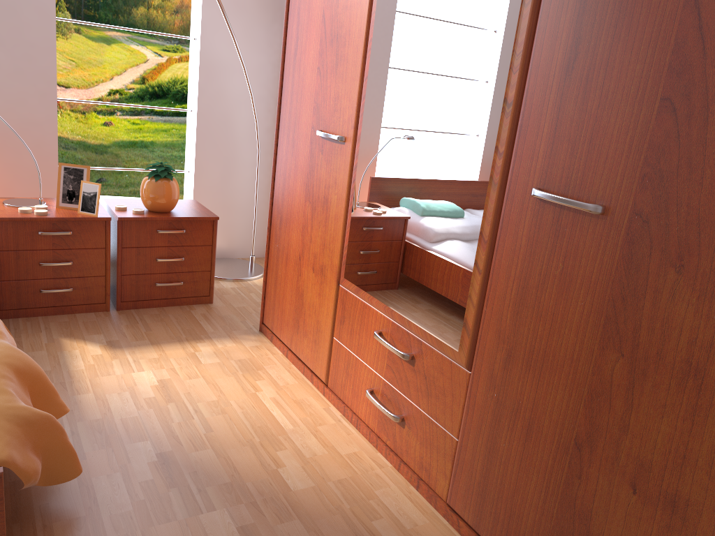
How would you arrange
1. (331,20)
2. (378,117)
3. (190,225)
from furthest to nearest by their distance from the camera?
(190,225)
(331,20)
(378,117)

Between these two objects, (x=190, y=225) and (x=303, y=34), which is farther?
(x=190, y=225)

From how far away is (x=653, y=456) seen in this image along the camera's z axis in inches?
44.2

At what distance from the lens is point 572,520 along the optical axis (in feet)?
4.22

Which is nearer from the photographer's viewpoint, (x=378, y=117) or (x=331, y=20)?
(x=378, y=117)

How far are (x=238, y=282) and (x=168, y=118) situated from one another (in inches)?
92.5

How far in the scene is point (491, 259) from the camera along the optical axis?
147cm

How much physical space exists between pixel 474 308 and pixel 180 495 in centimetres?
90

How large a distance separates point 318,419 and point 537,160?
1.16 m

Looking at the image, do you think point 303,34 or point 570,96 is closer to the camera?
point 570,96

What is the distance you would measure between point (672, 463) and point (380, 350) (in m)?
0.95

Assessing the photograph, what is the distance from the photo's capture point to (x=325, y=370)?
86.7 inches

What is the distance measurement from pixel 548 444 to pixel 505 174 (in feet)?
1.99

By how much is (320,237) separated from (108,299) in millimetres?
1112

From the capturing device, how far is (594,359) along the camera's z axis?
1222 mm

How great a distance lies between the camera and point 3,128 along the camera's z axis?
2.91 metres

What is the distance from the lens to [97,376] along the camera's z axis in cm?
216

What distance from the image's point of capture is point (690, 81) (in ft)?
3.39

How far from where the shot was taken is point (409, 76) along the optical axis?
5.55 ft

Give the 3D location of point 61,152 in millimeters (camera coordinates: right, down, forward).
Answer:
(-2338, -912, 4885)

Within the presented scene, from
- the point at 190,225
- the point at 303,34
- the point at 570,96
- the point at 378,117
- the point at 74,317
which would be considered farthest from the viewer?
the point at 190,225

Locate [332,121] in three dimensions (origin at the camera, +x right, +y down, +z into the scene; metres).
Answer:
(-0.09, -0.49, 2.08)

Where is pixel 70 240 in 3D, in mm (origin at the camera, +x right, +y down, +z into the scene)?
(-1185, -114, 2554)
